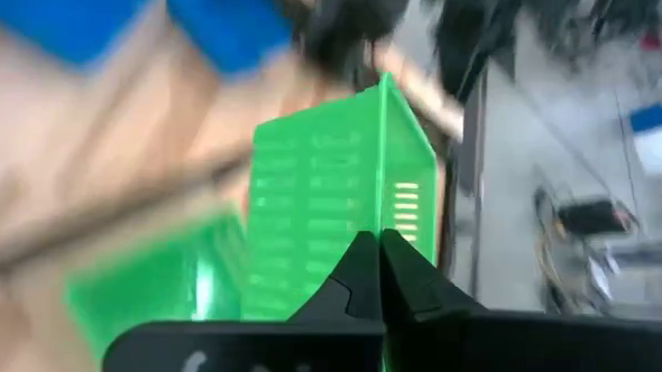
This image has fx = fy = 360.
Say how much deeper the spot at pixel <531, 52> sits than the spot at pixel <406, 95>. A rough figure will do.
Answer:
279 cm
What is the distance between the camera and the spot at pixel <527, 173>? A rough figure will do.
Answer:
284 cm
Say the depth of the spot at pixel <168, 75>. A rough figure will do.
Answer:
47 cm
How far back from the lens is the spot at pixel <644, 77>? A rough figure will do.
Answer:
396 cm
